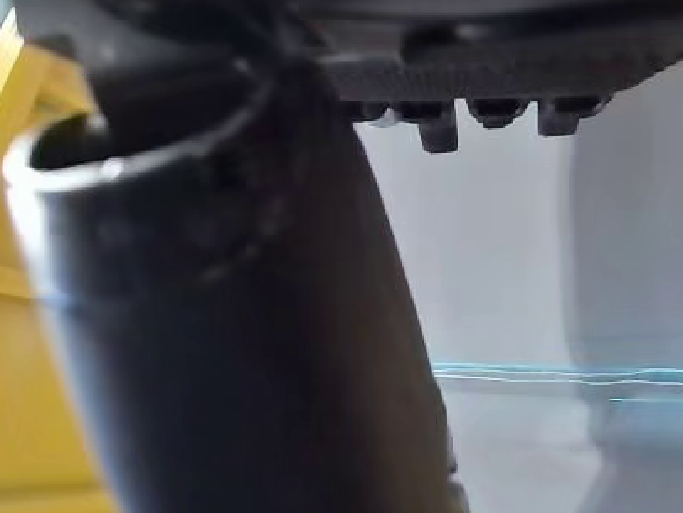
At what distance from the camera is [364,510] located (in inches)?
2.47

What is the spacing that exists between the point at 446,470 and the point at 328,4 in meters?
0.071

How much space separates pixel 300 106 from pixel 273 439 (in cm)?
3.4

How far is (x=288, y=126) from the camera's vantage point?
0.170 feet

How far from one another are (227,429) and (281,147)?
2.8 cm

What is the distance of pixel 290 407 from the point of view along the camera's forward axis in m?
0.054

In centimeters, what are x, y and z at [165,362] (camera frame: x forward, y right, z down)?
(5.2, -1.6, 1.0)

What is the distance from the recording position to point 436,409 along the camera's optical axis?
0.262ft

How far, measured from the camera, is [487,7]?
0.061 m

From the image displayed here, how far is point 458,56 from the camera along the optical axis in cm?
7.2

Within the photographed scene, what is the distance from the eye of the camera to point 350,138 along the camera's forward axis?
0.213ft

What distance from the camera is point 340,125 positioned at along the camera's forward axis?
2.36 inches

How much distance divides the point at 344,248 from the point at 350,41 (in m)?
0.029

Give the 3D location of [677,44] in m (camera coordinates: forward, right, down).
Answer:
(0.058, 0.043, -0.027)

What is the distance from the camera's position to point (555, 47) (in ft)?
0.217

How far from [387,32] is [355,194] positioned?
24mm

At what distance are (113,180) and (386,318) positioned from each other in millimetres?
33

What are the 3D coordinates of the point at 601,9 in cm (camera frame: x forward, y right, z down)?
(5.6, 3.2, -3.0)
